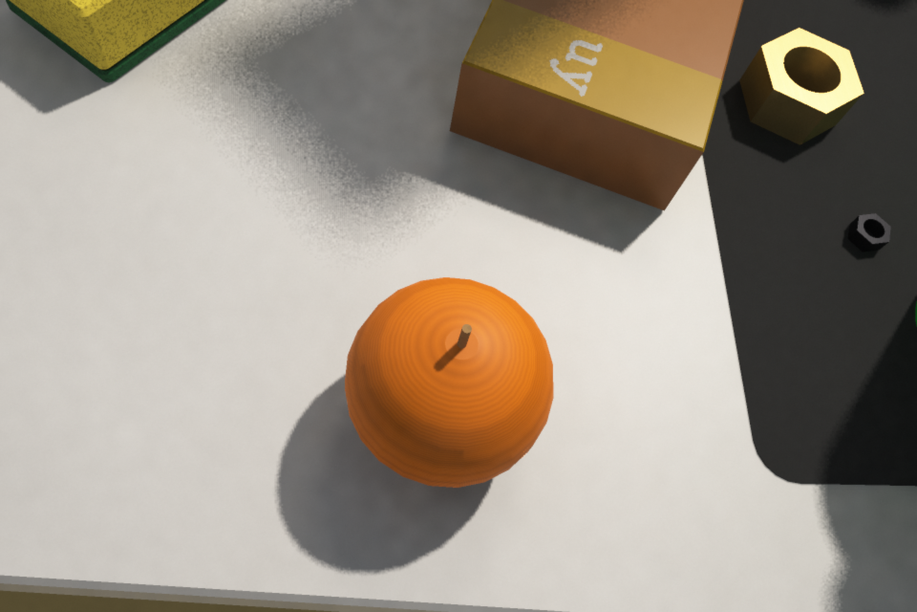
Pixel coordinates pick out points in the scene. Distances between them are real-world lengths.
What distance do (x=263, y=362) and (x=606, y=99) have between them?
5.76 inches

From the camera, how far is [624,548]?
245 millimetres

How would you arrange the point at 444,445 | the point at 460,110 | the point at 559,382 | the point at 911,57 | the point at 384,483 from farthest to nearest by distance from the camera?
the point at 911,57 > the point at 460,110 > the point at 559,382 > the point at 384,483 > the point at 444,445

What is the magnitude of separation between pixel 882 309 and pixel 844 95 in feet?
0.285

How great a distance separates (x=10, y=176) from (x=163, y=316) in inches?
3.08

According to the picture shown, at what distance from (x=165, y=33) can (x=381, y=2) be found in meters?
0.088

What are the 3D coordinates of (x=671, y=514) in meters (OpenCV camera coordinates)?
(0.068, 0.067, 0.251)

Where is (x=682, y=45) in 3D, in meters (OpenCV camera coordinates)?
(0.082, -0.095, 0.287)

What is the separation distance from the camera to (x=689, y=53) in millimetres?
285

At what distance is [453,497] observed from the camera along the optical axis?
245mm

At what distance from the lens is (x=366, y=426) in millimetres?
213

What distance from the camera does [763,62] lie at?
1.037ft

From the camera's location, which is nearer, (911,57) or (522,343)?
(522,343)

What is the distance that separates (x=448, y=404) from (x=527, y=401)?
2.3 cm

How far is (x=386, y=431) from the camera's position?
208 mm

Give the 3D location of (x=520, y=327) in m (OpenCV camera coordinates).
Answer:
(0.017, 0.006, 0.215)

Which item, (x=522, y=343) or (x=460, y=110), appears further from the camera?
(x=460, y=110)

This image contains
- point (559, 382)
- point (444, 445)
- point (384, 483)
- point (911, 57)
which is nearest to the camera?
point (444, 445)

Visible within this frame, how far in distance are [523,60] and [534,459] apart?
137mm

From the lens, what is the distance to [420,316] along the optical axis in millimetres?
210

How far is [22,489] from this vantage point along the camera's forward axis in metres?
0.230

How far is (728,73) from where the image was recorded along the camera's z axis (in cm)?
33.7

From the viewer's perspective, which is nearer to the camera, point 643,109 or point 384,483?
point 384,483
